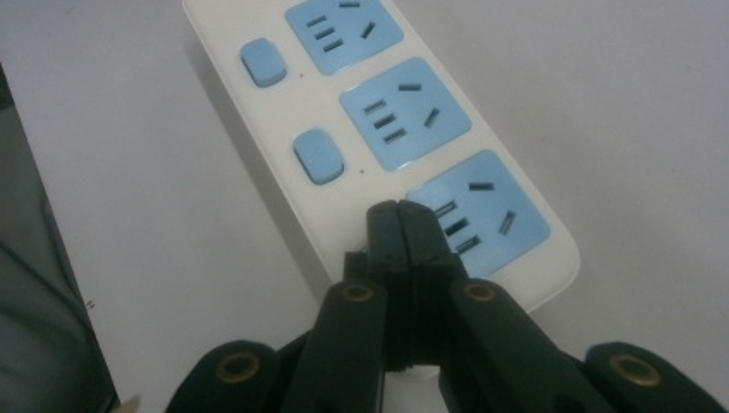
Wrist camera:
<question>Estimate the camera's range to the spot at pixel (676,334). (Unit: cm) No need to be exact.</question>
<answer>13 centimeters.</answer>
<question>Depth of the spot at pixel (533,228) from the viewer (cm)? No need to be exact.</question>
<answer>11 centimeters.</answer>
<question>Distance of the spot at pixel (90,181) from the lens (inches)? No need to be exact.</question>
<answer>6 inches.</answer>
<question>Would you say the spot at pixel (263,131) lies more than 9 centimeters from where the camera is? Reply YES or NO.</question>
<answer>YES.</answer>
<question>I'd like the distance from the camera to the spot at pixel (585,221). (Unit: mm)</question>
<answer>143 millimeters.</answer>
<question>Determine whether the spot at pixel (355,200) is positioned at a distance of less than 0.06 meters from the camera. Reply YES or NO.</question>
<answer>NO.</answer>
